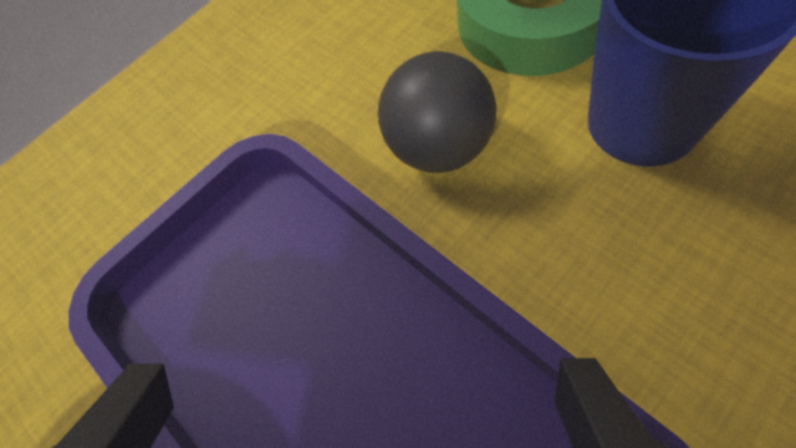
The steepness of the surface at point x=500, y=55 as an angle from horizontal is 90 degrees.
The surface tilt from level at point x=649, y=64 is 85 degrees.
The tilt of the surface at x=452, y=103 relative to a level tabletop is 36 degrees.
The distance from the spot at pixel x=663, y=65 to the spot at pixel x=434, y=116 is 0.061 m.
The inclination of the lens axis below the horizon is 62 degrees.
